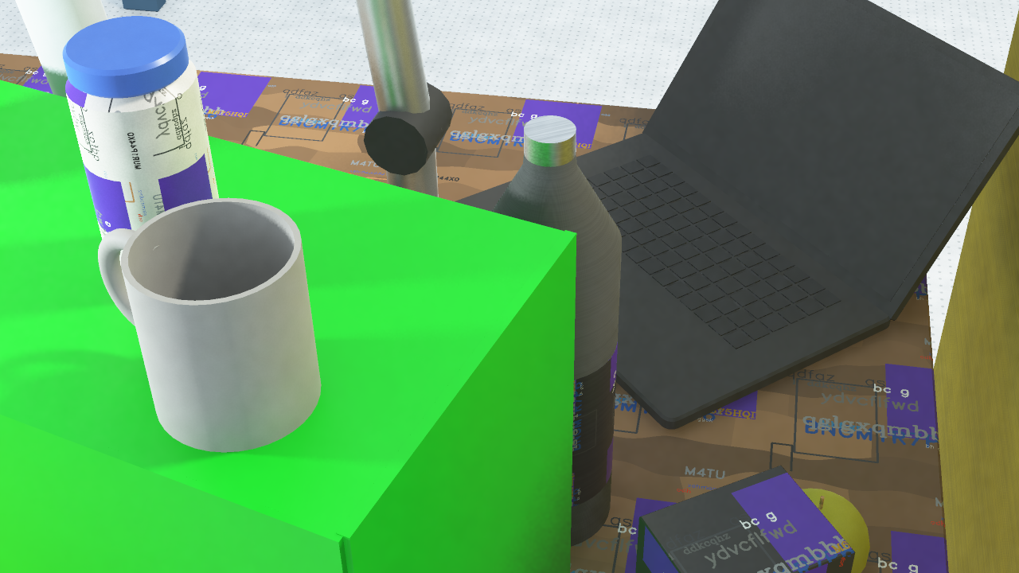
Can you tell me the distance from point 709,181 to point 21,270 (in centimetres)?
70.8

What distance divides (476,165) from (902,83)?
404 millimetres

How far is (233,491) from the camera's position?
0.600 metres

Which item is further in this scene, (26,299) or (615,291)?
(615,291)

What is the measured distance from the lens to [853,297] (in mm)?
1134

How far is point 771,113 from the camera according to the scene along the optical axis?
1.233 m

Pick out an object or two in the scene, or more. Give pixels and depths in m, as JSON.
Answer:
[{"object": "mug", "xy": [223, 345], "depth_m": 0.580}]

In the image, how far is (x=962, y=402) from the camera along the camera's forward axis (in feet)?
4.402

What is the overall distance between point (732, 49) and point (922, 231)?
277 millimetres

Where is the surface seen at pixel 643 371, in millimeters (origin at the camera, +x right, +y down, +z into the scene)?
(104, 66, 1067)

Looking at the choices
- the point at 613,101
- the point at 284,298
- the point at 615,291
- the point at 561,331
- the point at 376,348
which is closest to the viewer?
the point at 284,298

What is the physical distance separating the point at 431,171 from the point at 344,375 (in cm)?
48.9

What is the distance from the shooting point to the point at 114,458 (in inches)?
24.30

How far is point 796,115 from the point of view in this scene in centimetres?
121.3

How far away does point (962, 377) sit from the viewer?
135.6cm

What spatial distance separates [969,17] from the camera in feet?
9.409

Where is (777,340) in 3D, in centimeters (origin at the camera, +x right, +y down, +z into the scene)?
(21.4, 4.3, 109.3)

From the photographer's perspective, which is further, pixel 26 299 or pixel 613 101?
pixel 613 101
